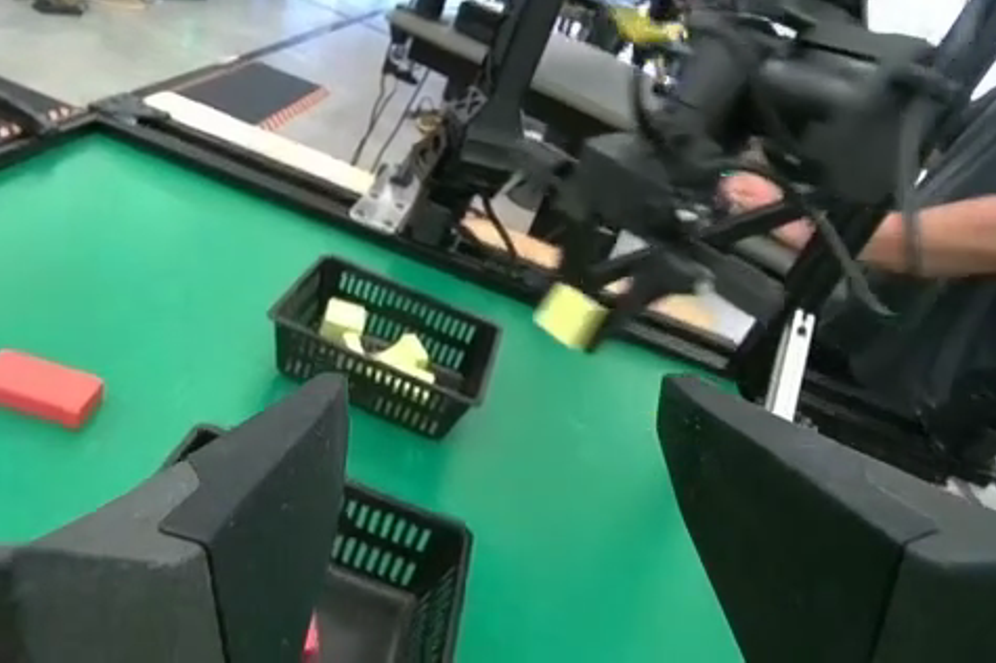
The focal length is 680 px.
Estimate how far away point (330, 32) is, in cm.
511.1
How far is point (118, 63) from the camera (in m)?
3.379
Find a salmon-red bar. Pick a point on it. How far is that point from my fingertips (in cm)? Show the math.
Where the fingertips would meet: at (500, 410), depth ≈ 11.0 cm
Salmon-red bar: at (24, 382), depth ≈ 40.1 cm
Ahead = object depth - fingertip depth = 40.1 - 11.0 = 29.1 cm
Right of the fingertips ≈ -25.6 cm
Down from the fingertips ≈ 3.5 cm
Distance = sqrt(ahead^2 + right^2 + down^2) = sqrt(29.1^2 + (-25.6)^2 + 3.5^2) = 38.9 cm
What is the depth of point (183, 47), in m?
3.878
